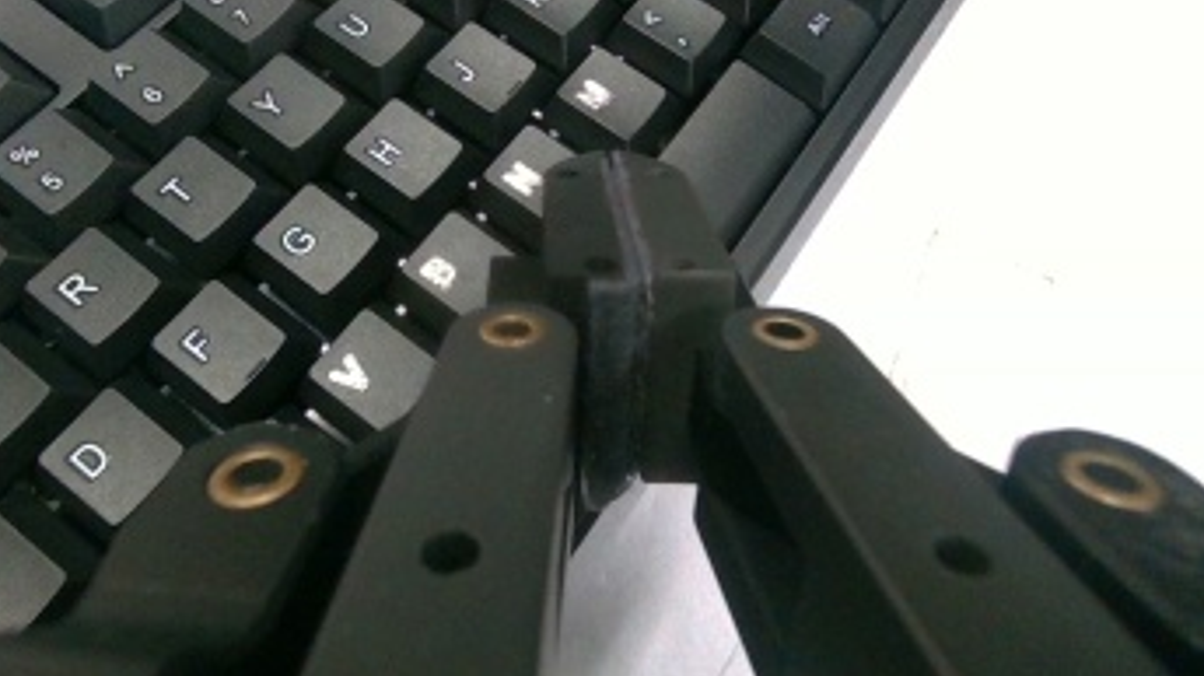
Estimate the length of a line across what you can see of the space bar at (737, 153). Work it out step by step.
Actual size ≈ 1.7 cm
Edges: (690, 119), (775, 181)
Size in pixels = √((775 − 690)² + (181 − 119)²) = 105 px
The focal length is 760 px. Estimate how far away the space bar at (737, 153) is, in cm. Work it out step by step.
Distance = focal length × actual size ÷ size in pixels = 760 × 1.7 ÷ 105 = 12.3 cm
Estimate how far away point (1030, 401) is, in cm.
12.8
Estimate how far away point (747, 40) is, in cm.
13.3
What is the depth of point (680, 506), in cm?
11.7
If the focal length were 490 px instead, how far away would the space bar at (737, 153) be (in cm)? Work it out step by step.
Distance = focal length × actual size ÷ size in pixels = 490 × 1.7 ÷ 105 = 7.9 cm
